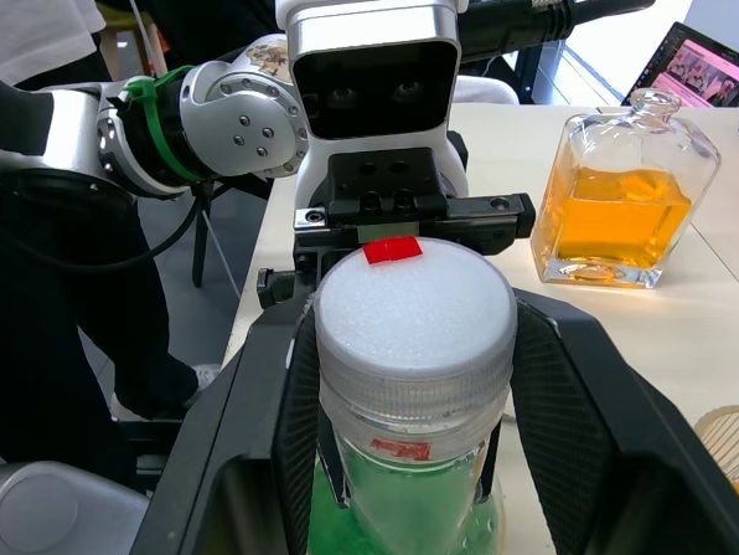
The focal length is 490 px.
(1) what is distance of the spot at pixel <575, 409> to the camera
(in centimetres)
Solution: roughly 6.6cm
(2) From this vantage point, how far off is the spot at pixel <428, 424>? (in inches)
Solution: roughly 3.3in
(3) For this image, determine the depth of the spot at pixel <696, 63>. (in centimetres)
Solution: roughly 92.9cm
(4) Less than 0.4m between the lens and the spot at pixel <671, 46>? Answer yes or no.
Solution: no
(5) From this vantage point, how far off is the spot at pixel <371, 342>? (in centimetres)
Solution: roughly 8.2cm
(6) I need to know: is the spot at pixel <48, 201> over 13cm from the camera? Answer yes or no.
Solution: yes
